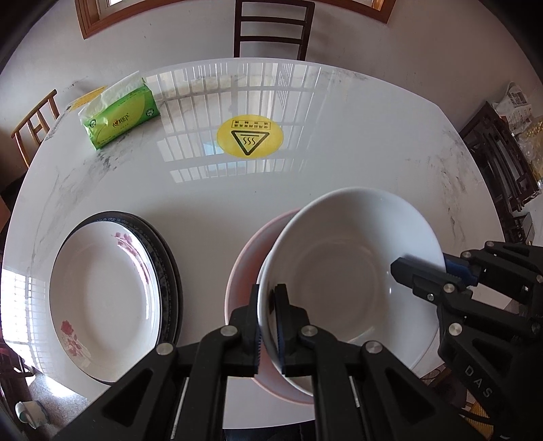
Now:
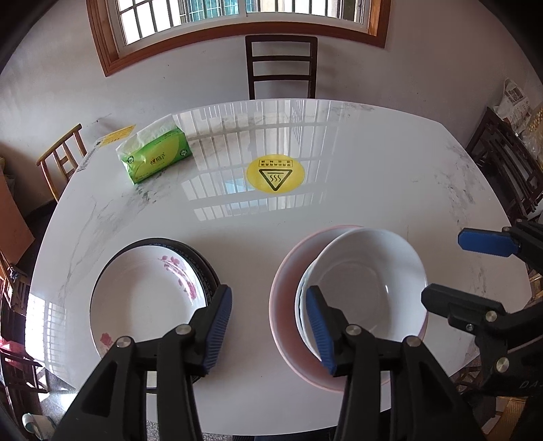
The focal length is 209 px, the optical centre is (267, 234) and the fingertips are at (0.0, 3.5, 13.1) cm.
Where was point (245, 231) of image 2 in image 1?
[211, 201]
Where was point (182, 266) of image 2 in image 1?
[135, 245]
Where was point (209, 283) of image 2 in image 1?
[164, 265]
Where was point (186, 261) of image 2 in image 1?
[139, 239]
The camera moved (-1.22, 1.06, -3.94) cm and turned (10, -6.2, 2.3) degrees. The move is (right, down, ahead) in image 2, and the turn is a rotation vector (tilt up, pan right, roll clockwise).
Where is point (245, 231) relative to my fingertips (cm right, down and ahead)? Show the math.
In image 1: (211, 201)
Lens distortion: too large to triangulate
Depth ≈ 28.7 cm
Right of the camera = (x - centre x) · depth / focal length = (245 - 267) · 28.7 / 209 = -3.0 cm
Down from the camera = (y - centre y) · depth / focal length = (231 - 234) · 28.7 / 209 = -0.4 cm
From the fingertips = (right, down, depth) - fingertips = (-3.0, -0.4, 28.7) - (0.0, 3.5, 13.1) = (-3.0, -3.9, 15.6) cm
Between the fingers? no
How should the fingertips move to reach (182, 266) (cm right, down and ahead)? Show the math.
In image 1: (135, 245)
Lens distortion: too large to triangulate
Depth ≈ 22.4 cm
Right of the camera ≈ -9.8 cm
Down from the camera ≈ 3.7 cm
From the fingertips = (right, down, depth) - fingertips = (-9.8, 3.7, 22.4) - (0.0, 3.5, 13.1) = (-9.8, 0.2, 9.3) cm
Between the fingers? no
